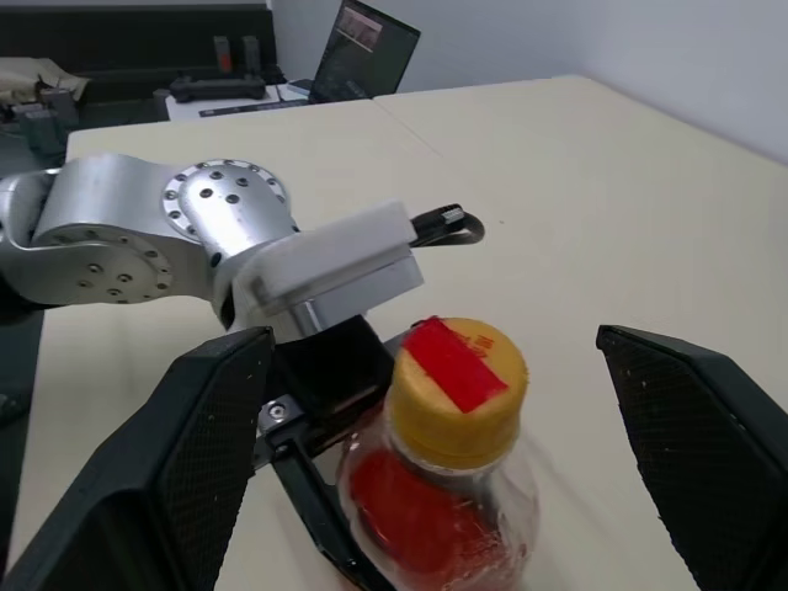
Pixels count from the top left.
Query: the yellow-and-red cap at pixel <458, 390> how wide
Tell me briefly.
Result: Probably around 1.1 inches.
Query: What distance separates the yellow-and-red cap at pixel <458, 390> from the camera? Tell me briefly.
Result: Maybe 3.9 inches.
